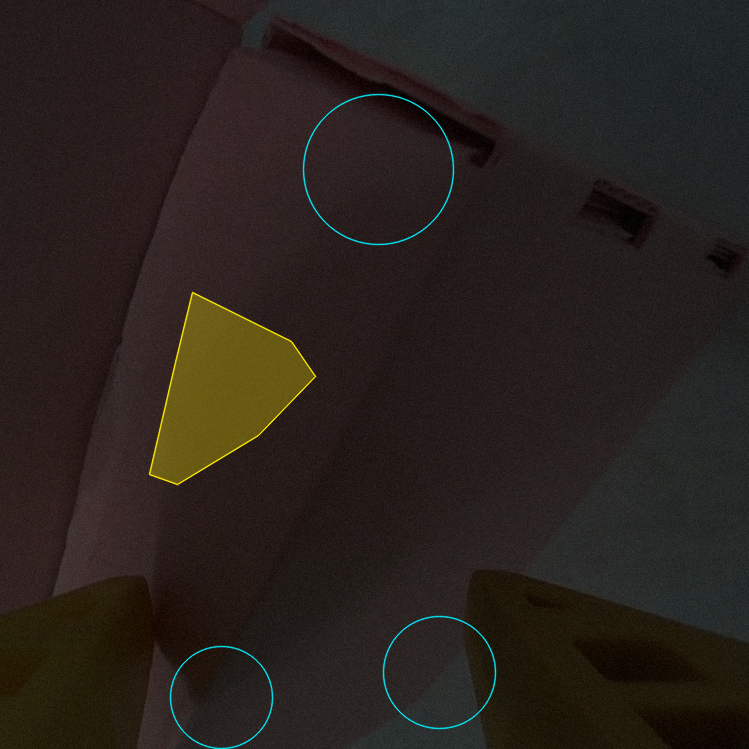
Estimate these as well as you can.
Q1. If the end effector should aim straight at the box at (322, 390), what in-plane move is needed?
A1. Right: 0.1 inches and up: 1.6 inches.

